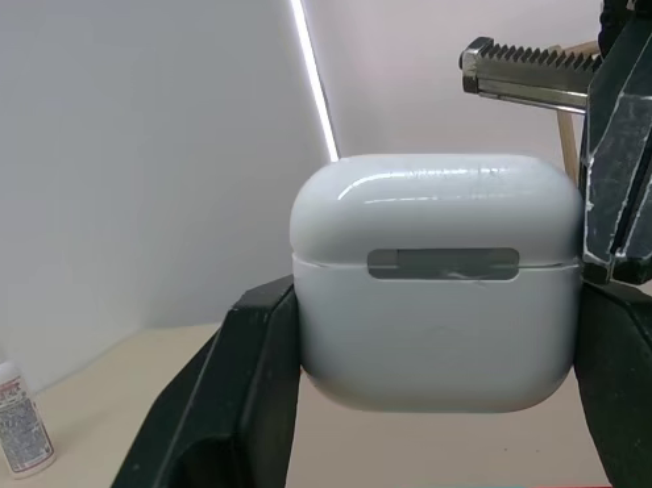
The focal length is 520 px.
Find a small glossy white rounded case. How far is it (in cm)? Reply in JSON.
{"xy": [437, 268], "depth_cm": 8.3}
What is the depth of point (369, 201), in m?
0.081
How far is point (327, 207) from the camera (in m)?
0.081
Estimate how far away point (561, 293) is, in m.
0.083
